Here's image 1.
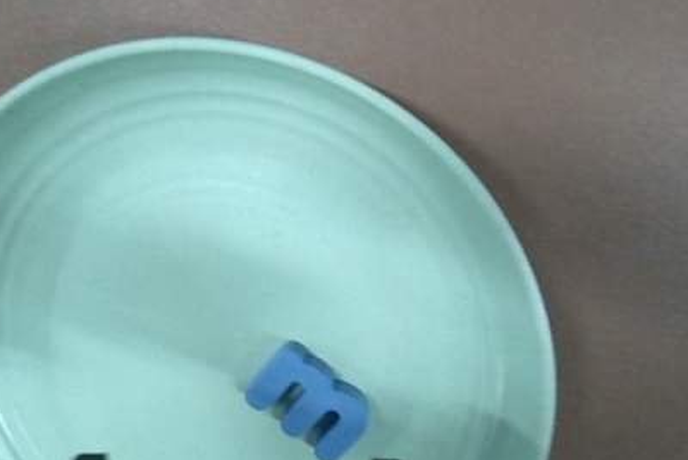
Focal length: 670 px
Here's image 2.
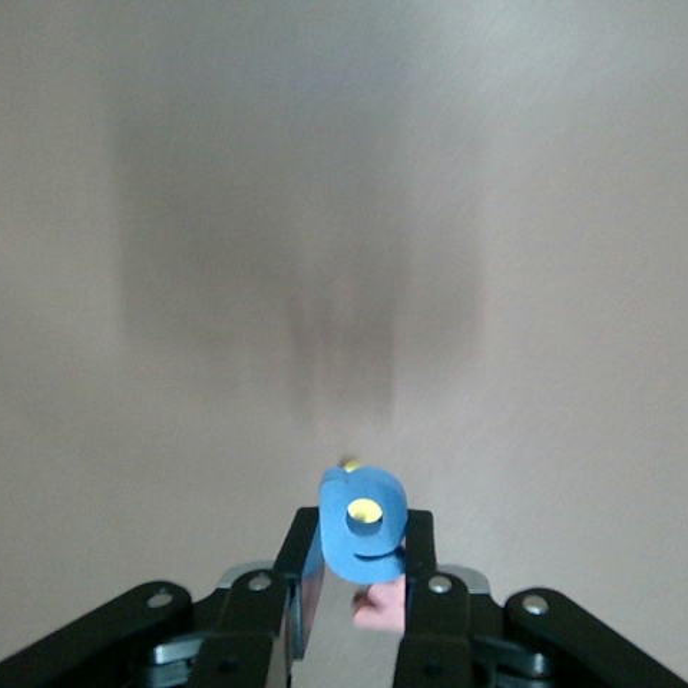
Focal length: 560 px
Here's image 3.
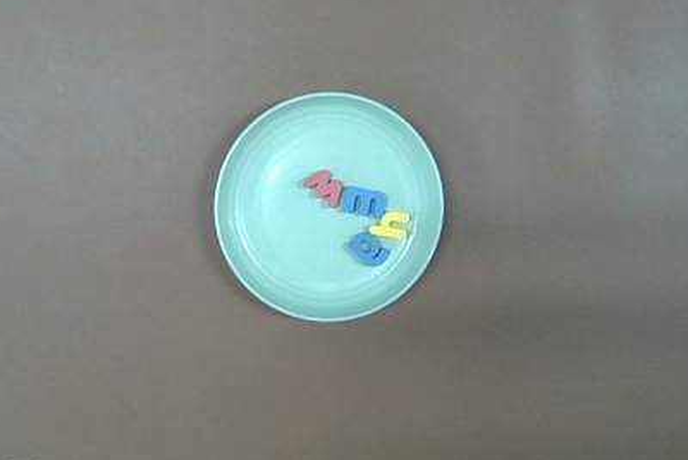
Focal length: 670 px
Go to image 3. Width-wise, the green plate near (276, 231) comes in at 7.9 inches.
